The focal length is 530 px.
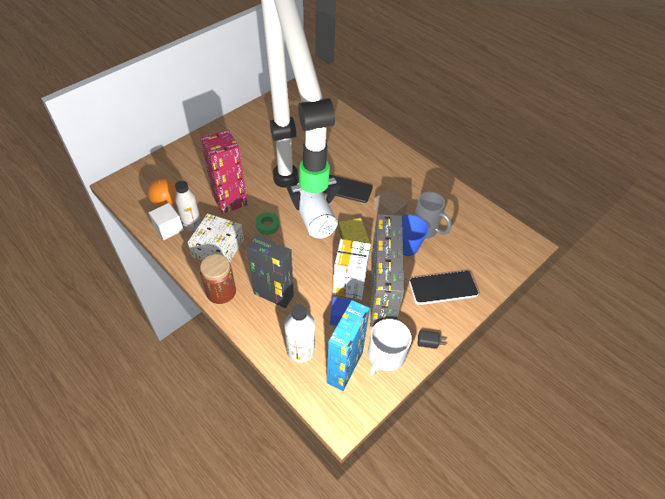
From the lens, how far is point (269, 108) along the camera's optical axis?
66.24 inches

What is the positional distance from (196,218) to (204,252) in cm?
11.5

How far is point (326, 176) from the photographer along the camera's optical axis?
3.567ft

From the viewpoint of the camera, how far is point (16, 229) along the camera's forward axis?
2.484 metres

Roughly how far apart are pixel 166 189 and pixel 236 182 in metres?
0.186

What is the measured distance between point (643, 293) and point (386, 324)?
1744 millimetres

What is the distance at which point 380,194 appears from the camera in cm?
140.5

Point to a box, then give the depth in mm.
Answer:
[389, 204], 1385 mm

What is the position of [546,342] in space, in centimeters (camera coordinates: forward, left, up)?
(220.2, -87.8, -38.3)

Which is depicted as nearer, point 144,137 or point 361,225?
point 361,225

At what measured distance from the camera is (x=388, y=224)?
3.939 feet

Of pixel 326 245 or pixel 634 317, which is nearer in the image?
pixel 326 245

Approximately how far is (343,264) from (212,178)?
420 millimetres

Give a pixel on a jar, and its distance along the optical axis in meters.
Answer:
(316,213), 1.119 meters

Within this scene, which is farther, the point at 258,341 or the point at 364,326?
the point at 258,341

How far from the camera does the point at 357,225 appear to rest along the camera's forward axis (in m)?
1.362

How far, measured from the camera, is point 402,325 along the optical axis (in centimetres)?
113.5

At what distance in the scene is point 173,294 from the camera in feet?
6.663

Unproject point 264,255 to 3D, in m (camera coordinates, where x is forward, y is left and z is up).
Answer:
(1.106, 0.142, -0.013)
